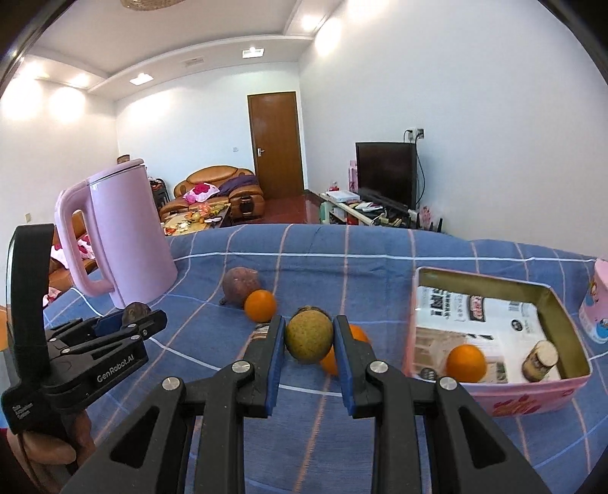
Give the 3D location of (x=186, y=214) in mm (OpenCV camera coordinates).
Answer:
(-1134, -447, 1986)

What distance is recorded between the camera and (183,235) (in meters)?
0.416

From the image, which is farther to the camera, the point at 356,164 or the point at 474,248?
the point at 356,164

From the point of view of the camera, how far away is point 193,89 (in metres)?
3.017

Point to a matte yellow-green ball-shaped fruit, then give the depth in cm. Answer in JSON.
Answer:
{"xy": [309, 340], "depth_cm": 10.5}

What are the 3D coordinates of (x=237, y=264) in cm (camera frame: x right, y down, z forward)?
(-10.3, 0.4, 33.9)

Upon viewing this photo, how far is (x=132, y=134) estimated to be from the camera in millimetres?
2979

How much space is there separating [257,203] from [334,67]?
2.175 meters

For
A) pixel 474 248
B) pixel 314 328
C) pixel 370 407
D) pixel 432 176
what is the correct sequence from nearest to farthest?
1. pixel 370 407
2. pixel 314 328
3. pixel 474 248
4. pixel 432 176

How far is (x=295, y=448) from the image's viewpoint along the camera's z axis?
128 millimetres

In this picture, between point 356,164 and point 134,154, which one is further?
point 134,154

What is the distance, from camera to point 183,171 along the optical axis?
360.6 centimetres

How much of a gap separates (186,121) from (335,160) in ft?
9.375

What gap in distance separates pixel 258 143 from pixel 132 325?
4.361m

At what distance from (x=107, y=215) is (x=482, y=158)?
4.812 feet

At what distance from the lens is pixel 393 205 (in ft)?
5.157

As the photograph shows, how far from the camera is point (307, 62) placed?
112.71 inches

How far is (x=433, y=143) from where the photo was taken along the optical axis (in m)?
1.215
